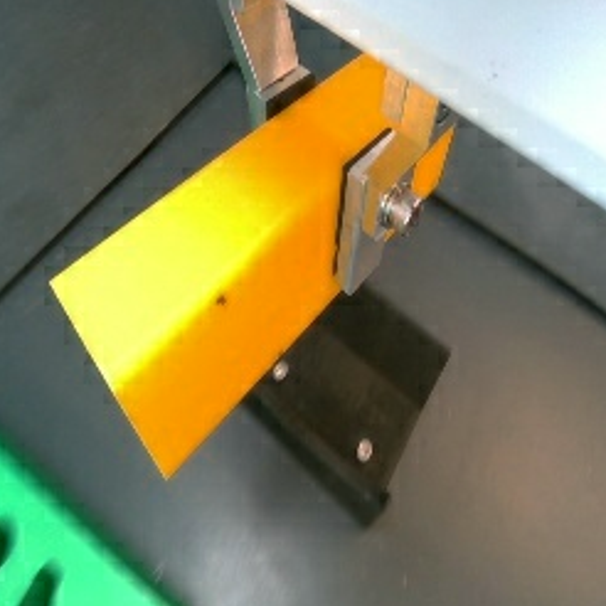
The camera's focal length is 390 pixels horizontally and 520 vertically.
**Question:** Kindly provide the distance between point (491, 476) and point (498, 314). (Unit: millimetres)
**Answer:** 105 mm

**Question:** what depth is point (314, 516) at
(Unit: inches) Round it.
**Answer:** 10 in

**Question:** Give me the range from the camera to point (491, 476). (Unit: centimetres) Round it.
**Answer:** 28 cm

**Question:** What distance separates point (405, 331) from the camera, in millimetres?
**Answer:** 283 mm

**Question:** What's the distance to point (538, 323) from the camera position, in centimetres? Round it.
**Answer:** 32 cm

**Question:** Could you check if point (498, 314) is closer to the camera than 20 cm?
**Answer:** no

